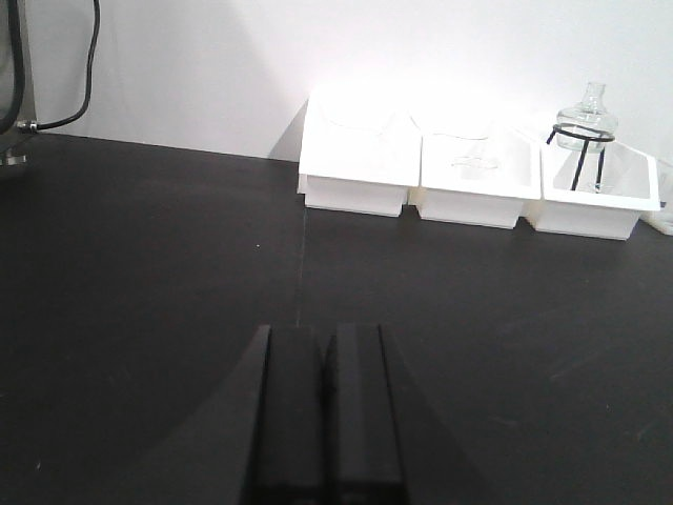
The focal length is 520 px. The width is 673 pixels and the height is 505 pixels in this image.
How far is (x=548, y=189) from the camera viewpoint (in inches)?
26.45

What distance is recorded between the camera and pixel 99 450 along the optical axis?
0.303m

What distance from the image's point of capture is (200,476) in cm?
6.7

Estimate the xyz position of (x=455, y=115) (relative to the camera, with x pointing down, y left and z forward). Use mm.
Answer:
(-186, -216, 852)

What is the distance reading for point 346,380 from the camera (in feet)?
0.299

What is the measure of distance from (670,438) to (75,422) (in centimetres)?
39.9

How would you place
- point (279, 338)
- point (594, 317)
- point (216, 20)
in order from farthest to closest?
point (216, 20), point (594, 317), point (279, 338)

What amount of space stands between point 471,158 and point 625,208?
0.670ft

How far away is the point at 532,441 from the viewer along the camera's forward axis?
350mm

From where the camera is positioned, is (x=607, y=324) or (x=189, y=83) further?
(x=189, y=83)

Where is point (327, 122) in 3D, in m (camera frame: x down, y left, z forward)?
(-0.155, -0.006, 0.756)

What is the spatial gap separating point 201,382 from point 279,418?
299 mm

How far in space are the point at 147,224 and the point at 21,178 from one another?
0.213 metres

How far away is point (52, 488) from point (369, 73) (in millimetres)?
699

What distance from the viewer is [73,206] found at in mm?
606

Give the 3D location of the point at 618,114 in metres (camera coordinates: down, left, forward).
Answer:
(-0.188, -0.483, 0.858)

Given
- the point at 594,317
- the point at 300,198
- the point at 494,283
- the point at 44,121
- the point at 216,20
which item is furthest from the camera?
the point at 44,121

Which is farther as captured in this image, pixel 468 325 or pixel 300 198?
pixel 300 198

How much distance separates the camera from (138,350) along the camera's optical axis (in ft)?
1.271

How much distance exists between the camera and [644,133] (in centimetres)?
87.2

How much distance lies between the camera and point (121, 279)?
0.474 m

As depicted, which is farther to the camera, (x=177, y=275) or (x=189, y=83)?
(x=189, y=83)

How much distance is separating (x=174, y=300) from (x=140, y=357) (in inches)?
3.09
